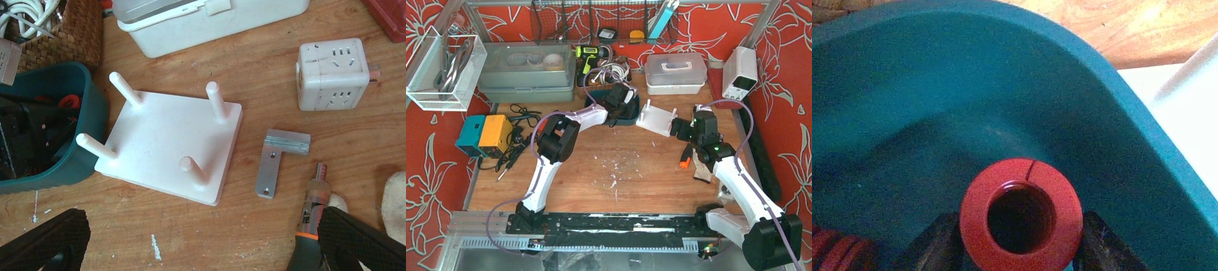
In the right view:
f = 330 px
### Distance and direction, both horizontal and vertical, from the gripper's aim to the large spring at (1022,175) in mm? No need to be exact.
Right 1 mm; up 20 mm

### you're the gripper. is the teal bin at (906,88) less than 88 mm from your fingertips? Return a boolean.
True

